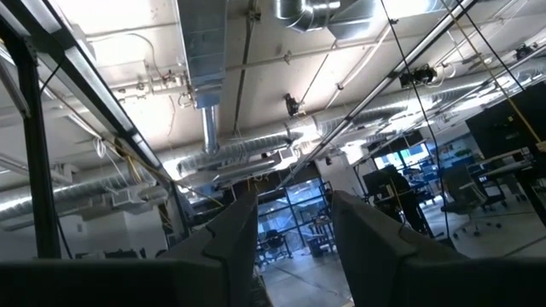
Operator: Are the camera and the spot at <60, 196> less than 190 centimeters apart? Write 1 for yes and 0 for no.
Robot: 0
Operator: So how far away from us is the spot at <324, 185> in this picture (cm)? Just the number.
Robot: 520.4
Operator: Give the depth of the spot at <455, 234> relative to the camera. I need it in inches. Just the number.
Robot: 172.6
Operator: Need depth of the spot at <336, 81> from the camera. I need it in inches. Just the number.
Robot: 157.3
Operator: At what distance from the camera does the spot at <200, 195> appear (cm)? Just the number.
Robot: 455.4
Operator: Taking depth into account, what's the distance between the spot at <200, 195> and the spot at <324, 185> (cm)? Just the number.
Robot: 225.4
